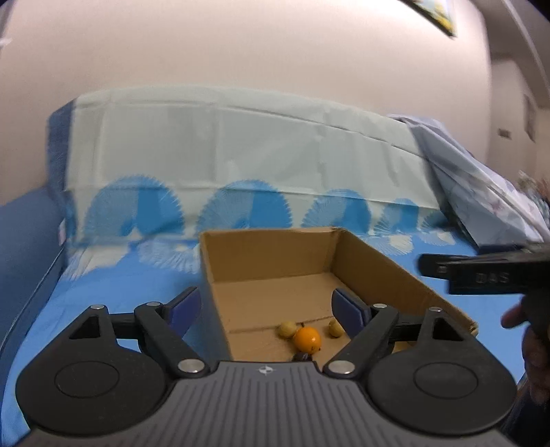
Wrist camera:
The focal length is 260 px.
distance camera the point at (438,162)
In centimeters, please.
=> about 87.5 cm
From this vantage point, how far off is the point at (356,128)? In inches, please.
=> about 30.2 in
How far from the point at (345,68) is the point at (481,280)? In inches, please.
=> about 39.0 in
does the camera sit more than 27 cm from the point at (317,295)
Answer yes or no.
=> yes
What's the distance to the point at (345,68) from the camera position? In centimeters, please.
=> about 83.6 cm
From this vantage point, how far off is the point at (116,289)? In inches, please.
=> about 16.7 in
